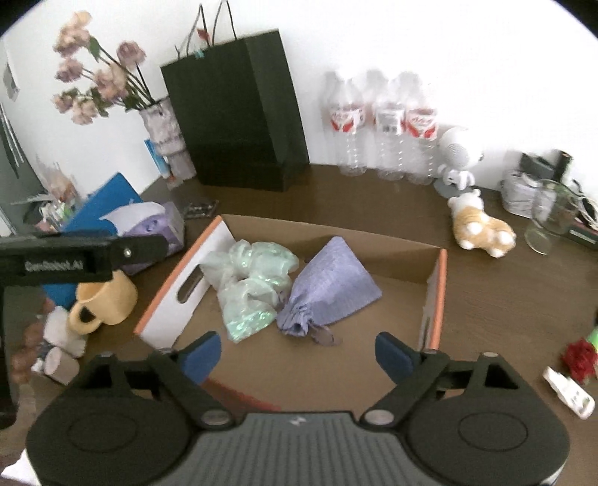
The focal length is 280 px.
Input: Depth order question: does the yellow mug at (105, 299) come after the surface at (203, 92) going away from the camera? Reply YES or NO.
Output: NO
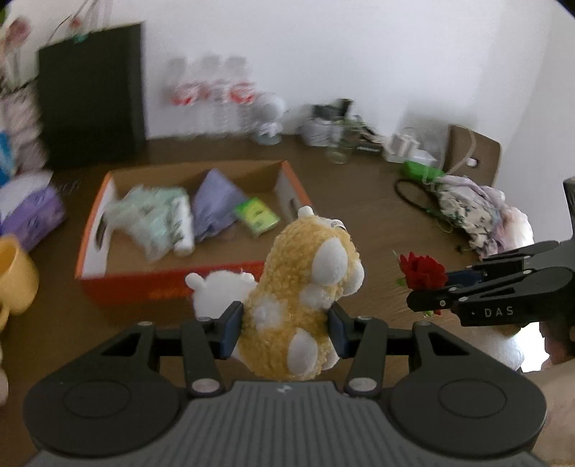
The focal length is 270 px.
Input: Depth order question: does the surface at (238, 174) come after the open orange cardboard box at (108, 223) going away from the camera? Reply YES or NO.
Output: YES
